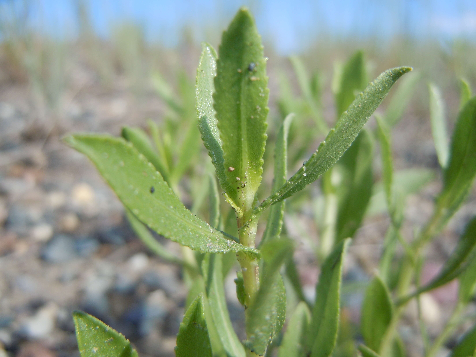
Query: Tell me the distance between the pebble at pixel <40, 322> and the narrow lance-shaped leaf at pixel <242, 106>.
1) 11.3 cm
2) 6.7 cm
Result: 1) 11.3 cm
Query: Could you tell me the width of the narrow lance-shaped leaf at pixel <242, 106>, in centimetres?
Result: 0.7 cm
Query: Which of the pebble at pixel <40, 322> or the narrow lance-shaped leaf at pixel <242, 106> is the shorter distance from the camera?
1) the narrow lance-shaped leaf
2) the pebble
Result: 1) the narrow lance-shaped leaf
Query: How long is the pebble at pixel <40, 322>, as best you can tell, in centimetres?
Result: 1.3 cm
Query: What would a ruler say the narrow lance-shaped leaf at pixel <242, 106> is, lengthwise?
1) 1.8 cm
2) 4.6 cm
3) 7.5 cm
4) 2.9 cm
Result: 4) 2.9 cm
